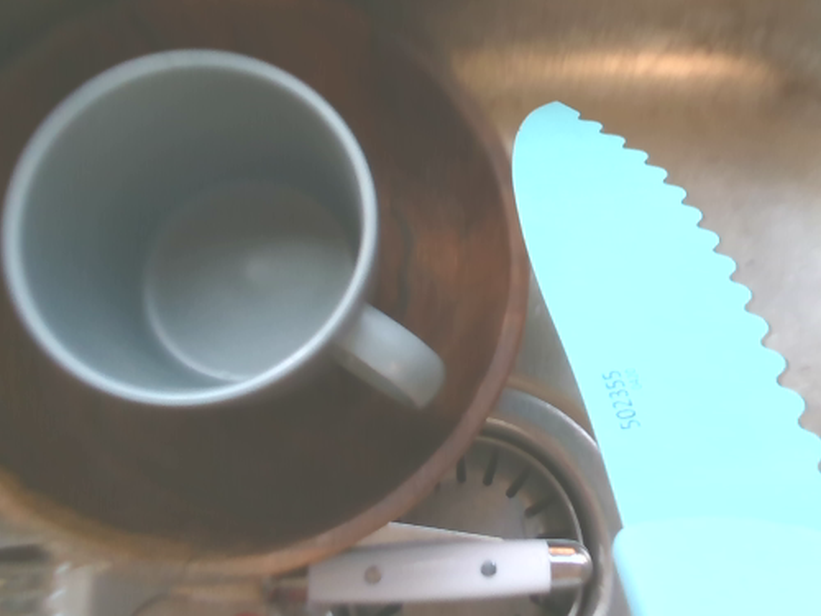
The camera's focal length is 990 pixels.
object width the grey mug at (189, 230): 93mm.
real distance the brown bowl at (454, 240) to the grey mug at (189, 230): 84mm.
